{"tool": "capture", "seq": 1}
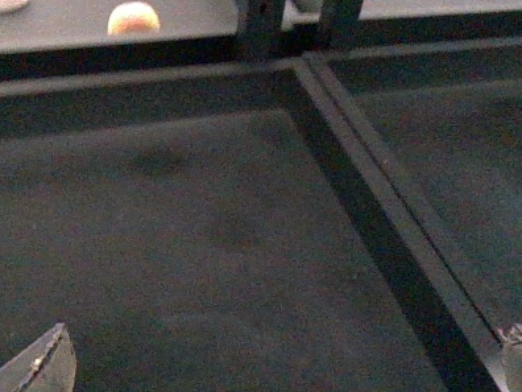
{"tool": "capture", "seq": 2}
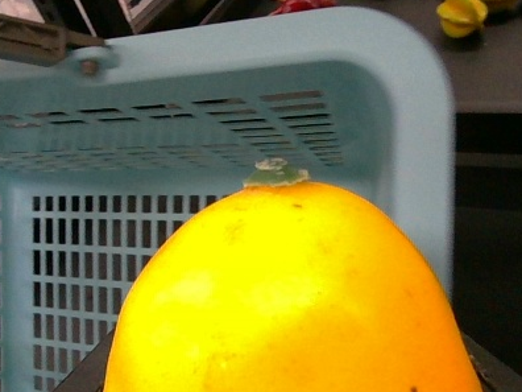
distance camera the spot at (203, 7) It's 1.181 m away.
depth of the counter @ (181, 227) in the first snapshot Maybe 0.598 m.
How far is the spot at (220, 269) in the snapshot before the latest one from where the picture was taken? I'd estimate 0.566 m.
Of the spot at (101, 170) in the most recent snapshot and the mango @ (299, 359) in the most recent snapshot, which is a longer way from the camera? The spot at (101, 170) in the most recent snapshot is the more distant one.
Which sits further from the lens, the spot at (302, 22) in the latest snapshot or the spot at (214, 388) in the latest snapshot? The spot at (302, 22) in the latest snapshot.
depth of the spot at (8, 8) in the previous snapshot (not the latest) 0.895 m from the camera.
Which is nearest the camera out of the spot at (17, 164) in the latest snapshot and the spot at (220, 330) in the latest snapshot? The spot at (220, 330) in the latest snapshot is the nearer one.
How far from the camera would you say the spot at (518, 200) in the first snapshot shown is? That's 0.698 m.
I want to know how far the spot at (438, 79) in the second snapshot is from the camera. Around 0.153 m.
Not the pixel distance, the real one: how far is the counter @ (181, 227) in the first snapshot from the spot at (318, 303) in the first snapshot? Looks like 0.176 m.
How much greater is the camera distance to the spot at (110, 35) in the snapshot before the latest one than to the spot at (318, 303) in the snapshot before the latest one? The spot at (110, 35) in the snapshot before the latest one is farther by 0.200 m.
